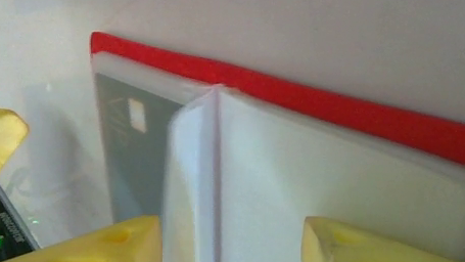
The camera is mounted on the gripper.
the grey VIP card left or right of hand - left
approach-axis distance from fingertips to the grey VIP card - 0.05 metres
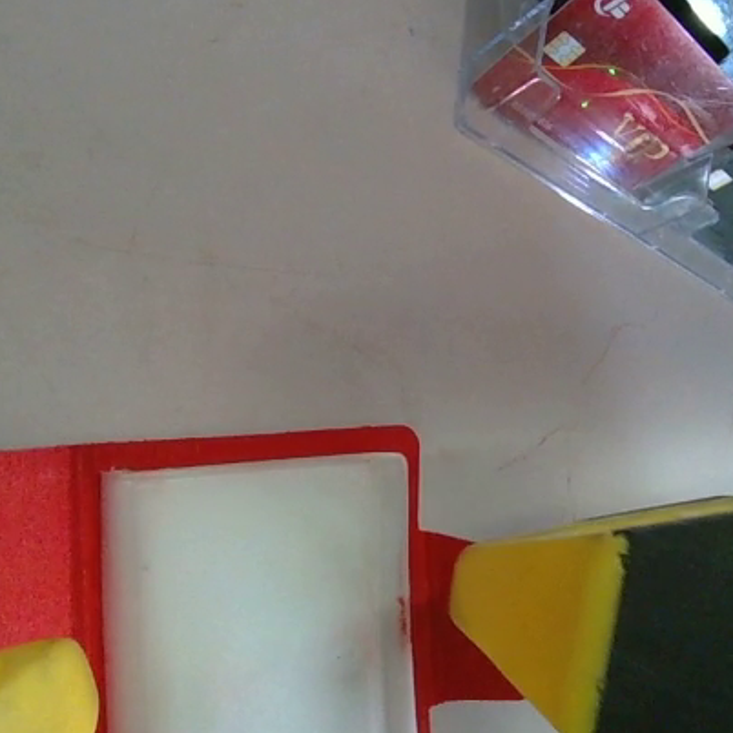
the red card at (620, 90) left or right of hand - right
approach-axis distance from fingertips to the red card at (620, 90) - 0.17 metres
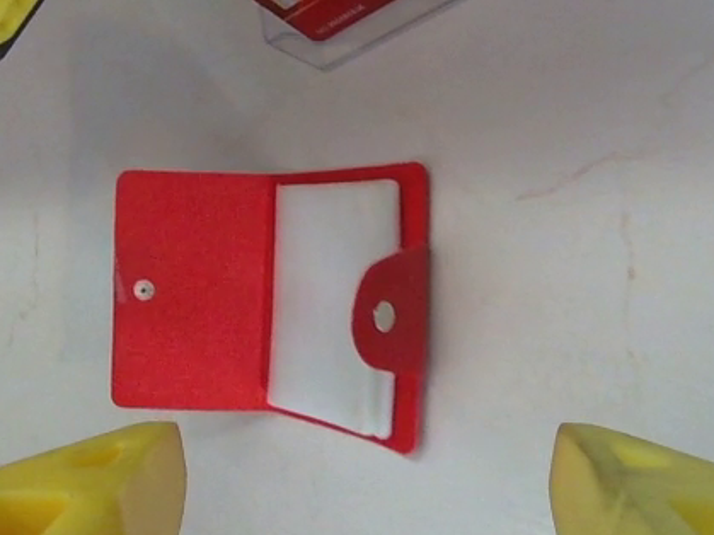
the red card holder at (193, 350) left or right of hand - left
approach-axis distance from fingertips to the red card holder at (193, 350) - 0.16 metres
